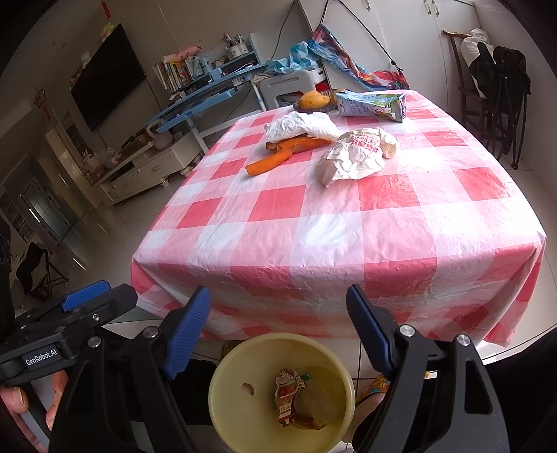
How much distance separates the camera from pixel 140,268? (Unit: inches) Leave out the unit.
10.7
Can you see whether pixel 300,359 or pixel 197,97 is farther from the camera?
pixel 197,97
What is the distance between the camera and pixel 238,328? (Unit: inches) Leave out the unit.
14.7
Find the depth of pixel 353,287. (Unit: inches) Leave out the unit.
4.1
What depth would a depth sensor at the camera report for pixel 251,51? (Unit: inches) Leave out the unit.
39.5
